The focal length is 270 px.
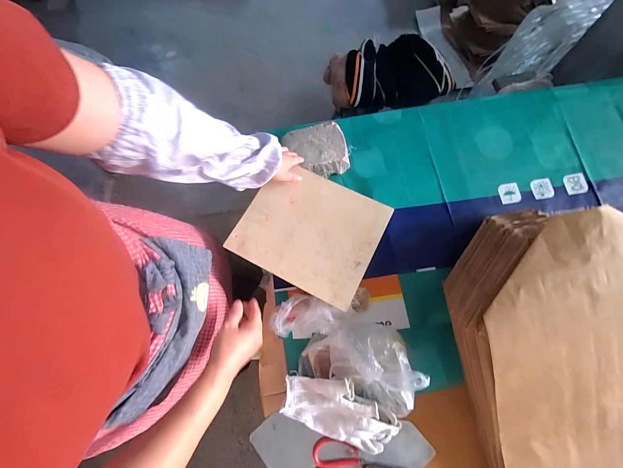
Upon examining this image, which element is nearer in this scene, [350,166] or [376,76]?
[350,166]

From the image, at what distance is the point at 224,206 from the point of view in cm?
137.5

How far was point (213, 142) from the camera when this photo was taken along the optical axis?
392 millimetres

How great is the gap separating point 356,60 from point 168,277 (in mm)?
1050

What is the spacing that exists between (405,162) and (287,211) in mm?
353

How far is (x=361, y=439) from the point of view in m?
0.508

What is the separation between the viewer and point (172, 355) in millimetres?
358

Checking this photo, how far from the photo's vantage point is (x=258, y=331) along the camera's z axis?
440mm

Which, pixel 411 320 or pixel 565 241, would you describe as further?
pixel 411 320

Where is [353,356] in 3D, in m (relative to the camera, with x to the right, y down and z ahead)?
(0.077, 0.225, 0.498)

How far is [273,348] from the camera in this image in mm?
574

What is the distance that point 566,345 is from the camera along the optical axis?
1.409 ft

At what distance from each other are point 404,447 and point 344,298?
0.317 metres

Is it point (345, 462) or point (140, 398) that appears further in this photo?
point (345, 462)

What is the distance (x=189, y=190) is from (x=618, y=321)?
1.444m

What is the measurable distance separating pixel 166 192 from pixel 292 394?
3.796ft

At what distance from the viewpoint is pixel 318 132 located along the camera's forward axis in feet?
2.214

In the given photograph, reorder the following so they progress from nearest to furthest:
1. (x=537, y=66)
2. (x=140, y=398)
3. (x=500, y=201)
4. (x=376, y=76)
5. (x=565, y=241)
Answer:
(x=140, y=398)
(x=565, y=241)
(x=500, y=201)
(x=376, y=76)
(x=537, y=66)

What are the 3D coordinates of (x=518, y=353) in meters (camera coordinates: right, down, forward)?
(0.336, 0.194, 0.439)

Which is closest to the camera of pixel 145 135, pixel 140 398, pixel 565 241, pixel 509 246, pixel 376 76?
pixel 145 135

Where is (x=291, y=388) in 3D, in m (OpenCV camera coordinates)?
(-0.037, 0.284, 0.500)

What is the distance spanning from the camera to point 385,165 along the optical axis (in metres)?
0.717

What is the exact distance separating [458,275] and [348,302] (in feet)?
0.842
